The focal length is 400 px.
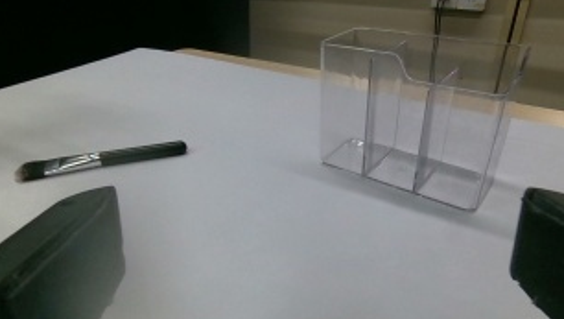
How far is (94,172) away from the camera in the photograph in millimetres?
339

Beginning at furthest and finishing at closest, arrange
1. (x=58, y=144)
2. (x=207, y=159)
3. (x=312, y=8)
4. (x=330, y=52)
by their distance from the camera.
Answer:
(x=312, y=8) > (x=58, y=144) > (x=207, y=159) > (x=330, y=52)

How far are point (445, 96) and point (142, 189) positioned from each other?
0.229 metres

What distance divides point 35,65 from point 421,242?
0.951 m

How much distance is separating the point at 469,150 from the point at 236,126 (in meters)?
0.228

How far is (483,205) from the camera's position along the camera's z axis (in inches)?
10.98

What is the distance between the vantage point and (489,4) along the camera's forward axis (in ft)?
4.292

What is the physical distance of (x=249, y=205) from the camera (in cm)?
29.0

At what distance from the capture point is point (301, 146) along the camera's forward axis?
0.366 meters

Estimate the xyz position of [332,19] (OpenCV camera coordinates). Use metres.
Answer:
(0.200, -0.554, 1.603)

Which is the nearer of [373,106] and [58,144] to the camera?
[373,106]

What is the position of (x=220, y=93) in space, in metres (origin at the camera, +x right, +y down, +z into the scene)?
(-0.076, -0.081, 0.496)

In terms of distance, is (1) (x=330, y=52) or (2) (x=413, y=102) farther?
(1) (x=330, y=52)

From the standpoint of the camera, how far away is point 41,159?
363 mm

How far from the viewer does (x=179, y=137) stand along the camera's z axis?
0.391m

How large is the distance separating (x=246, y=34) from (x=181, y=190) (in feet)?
4.078

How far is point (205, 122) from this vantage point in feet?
1.379

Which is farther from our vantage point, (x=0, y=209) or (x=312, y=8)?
(x=312, y=8)

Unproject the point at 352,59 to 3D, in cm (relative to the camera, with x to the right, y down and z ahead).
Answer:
(4.9, -6.8, 27.8)

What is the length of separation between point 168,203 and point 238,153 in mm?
87

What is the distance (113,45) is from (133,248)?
0.930m

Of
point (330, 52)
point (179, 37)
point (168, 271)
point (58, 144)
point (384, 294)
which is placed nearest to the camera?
point (384, 294)

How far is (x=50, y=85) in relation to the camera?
55.1cm
